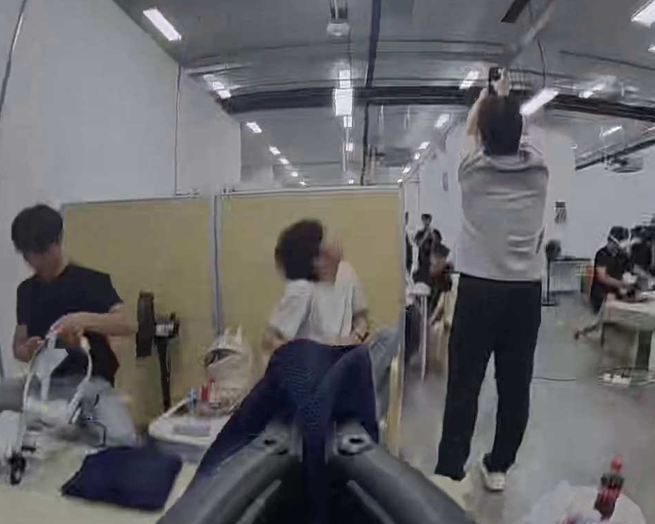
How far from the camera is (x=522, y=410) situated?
1.57m

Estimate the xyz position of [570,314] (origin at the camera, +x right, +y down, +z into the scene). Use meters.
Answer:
(3.682, 0.806, 5.260)

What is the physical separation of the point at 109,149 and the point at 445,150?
5.81 metres

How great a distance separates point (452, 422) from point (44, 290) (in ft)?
5.89

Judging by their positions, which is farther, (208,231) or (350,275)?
(208,231)

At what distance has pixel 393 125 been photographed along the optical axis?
267.57 inches

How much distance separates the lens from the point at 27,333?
1.28 m

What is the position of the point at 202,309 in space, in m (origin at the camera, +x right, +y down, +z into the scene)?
(-0.670, 0.257, 2.050)

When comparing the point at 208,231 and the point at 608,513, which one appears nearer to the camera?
the point at 608,513

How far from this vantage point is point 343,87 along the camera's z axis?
5934 mm

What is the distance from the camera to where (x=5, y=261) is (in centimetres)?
160.9

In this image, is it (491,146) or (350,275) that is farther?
(350,275)

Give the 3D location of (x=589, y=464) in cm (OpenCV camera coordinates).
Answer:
(138.6, 106.3, 161.0)

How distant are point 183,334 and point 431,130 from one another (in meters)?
6.14

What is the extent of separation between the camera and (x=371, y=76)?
18.461 feet

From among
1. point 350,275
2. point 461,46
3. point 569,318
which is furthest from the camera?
point 461,46

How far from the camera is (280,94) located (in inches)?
253.83

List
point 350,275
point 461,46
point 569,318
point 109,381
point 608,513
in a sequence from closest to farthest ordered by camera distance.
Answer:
point 608,513 < point 109,381 < point 350,275 < point 569,318 < point 461,46

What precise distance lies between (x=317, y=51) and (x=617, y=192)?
6326 millimetres

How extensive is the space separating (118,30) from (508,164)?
302.3 cm

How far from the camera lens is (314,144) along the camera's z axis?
22.364ft

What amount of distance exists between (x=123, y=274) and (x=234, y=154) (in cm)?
431.1

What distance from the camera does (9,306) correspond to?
162.6 centimetres
